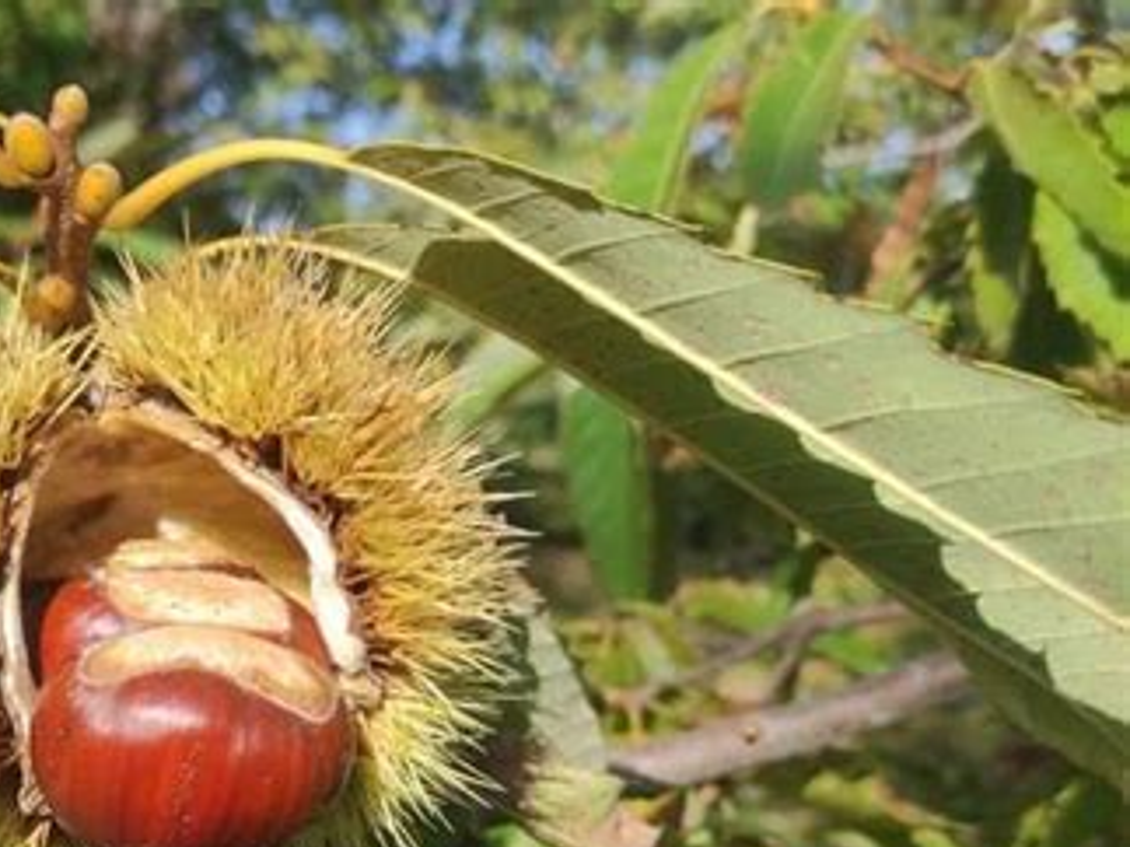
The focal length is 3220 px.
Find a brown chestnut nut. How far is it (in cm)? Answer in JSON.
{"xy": [190, 747], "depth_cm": 28.8}
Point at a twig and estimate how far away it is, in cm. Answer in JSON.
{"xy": [792, 726], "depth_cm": 41.5}
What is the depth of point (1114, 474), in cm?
29.6
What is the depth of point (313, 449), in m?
0.306
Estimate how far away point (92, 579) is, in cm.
30.9
